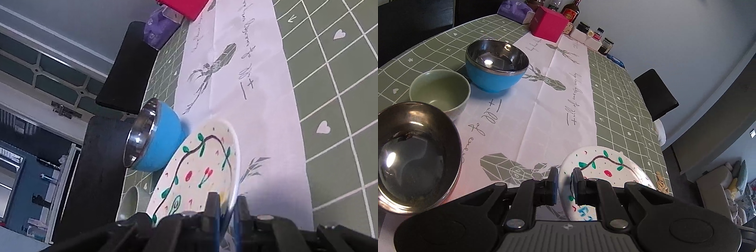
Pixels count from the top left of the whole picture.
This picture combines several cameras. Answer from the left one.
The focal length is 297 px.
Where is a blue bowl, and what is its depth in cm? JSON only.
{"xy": [155, 145], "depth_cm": 43.0}
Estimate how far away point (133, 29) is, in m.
1.018
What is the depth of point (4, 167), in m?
2.681
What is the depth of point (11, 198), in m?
1.871
